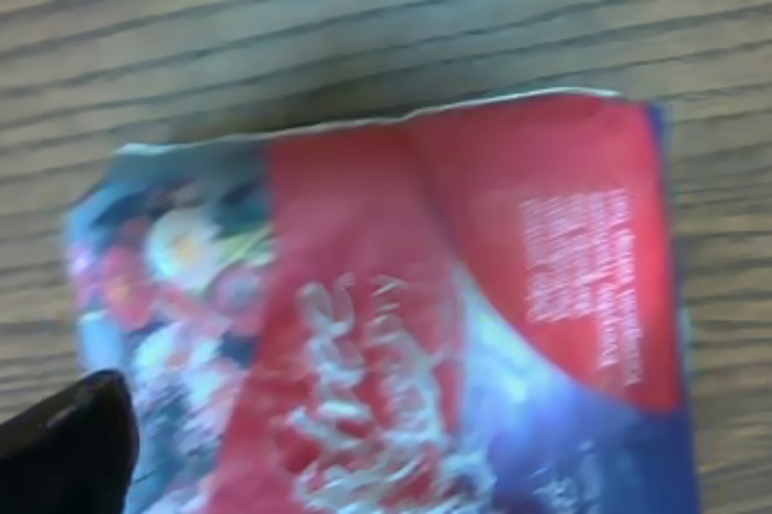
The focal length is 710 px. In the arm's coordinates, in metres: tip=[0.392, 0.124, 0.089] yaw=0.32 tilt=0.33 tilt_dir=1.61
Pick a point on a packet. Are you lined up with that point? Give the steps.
Packet: pixel (415, 334)
Where the gripper would land: (436, 325)
Error right in the picture ≈ -0.003 m
Error up in the picture ≈ -0.001 m
Picture right, in the arm's axes = (cos(yaw), sin(yaw)) = (cos(0.32), sin(0.32)) = (0.949, 0.315)
Picture up, in the arm's axes = (-sin(yaw), cos(yaw)) = (-0.315, 0.949)
Move = error right × picture right + error up × picture up = -0.003 × (0.949, 0.315) + (-0.001) × (-0.315, 0.949) = (-0.003, -0.002) m
New position = tip + move = (0.392, 0.124) + (-0.003, -0.002) = (0.389, 0.122) m
Length of the move = √((-0.003)² + (-0.002)²) = 0.004 m
Lined up (within 0.02 m)? 0.004 < 0.02, so yes
